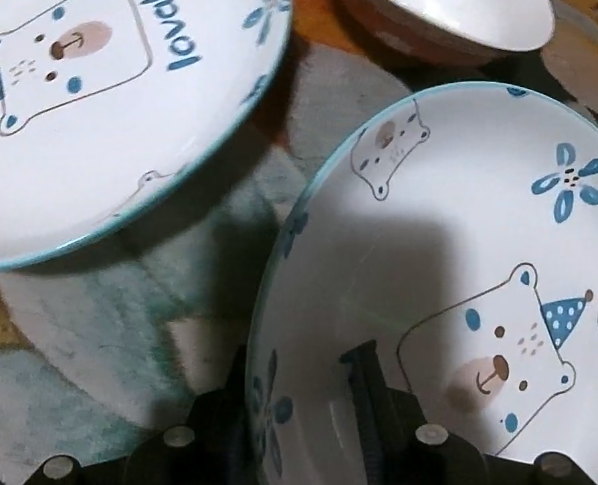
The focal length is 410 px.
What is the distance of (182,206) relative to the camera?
0.143 m

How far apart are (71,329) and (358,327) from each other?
0.324ft

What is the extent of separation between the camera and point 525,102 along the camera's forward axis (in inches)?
4.88

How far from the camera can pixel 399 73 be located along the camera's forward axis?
0.175 m

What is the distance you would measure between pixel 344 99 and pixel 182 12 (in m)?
0.080

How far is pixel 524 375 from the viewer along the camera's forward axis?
0.138 metres

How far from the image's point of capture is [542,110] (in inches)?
4.93

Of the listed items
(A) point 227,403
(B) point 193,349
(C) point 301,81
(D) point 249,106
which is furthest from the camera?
(C) point 301,81

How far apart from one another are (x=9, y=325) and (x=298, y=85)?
0.148 meters

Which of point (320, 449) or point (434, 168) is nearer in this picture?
point (320, 449)

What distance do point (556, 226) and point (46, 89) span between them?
215 mm

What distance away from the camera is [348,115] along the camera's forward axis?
164 millimetres

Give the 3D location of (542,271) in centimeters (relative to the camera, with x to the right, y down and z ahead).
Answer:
(9.8, 1.1, 14.5)

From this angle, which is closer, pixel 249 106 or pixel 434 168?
pixel 249 106

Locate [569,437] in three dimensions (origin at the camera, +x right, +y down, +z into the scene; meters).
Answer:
(0.115, 0.083, 0.133)

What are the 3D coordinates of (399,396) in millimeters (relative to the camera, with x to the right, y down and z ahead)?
(24, 37, 92)

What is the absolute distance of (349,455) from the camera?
11.9cm

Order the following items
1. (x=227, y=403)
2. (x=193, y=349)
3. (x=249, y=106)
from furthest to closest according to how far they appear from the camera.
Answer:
(x=193, y=349) → (x=249, y=106) → (x=227, y=403)

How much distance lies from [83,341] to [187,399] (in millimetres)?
42

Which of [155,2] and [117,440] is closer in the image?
[117,440]

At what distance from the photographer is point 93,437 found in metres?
0.119

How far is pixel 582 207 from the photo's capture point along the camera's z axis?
0.144 meters
